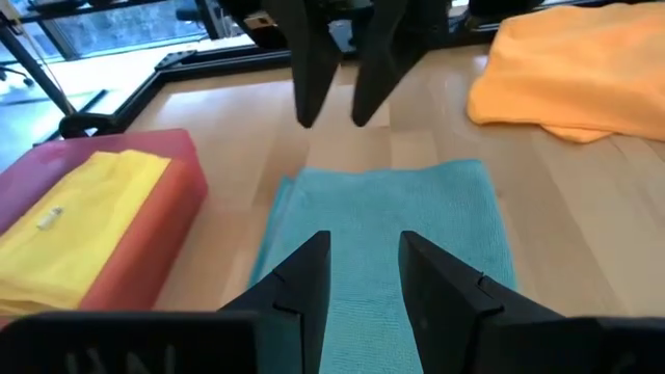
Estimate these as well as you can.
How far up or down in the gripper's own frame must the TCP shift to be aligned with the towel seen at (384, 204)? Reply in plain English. It's 0.063 meters down.
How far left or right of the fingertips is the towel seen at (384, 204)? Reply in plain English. Best guess: 0.035 meters to the right.
